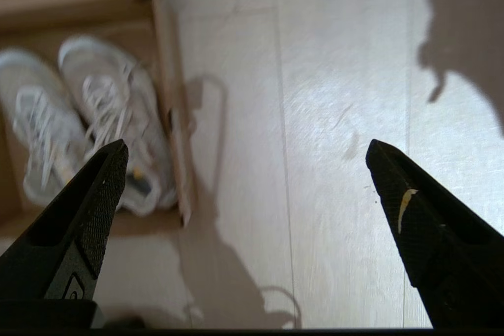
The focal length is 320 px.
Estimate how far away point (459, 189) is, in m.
0.551
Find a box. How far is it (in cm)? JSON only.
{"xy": [173, 130], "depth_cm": 41.2}
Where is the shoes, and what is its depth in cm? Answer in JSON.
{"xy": [77, 119], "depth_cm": 47.9}
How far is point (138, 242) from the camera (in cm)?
59.8
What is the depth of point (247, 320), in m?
0.624
